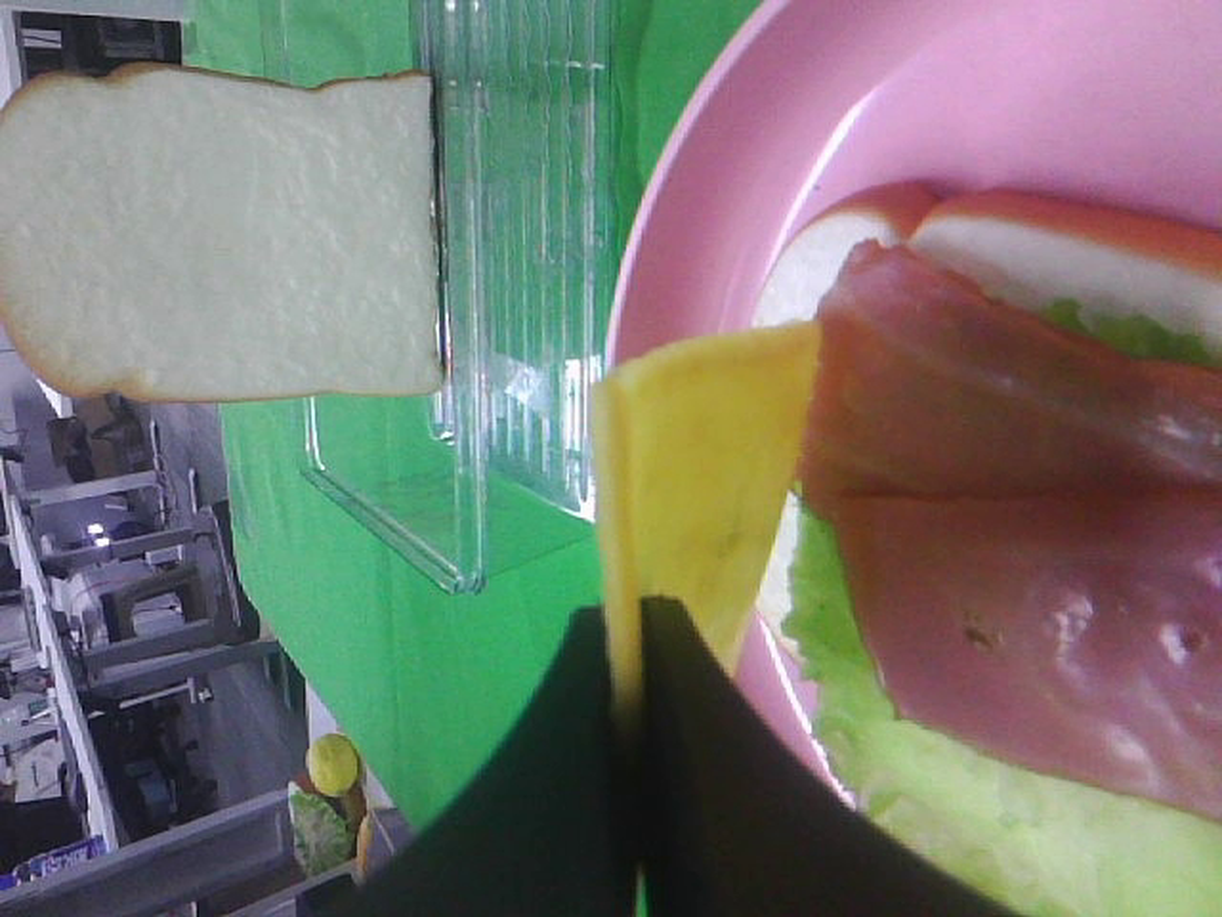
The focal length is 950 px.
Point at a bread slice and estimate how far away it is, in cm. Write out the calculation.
Position in the image: (218, 237)
Opposite edges: (221, 77), (221, 400)
Size in the image = 400 - 77 = 323 px
Real size ≈ 9.8 cm
Depth = focal length × real size / size in the image = 950 × 9.8 / 323 = 28.8 cm
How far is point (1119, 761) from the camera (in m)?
0.13
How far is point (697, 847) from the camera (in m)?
0.07
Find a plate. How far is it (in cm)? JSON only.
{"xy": [1083, 100], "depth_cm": 14.5}
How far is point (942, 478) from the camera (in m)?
0.14
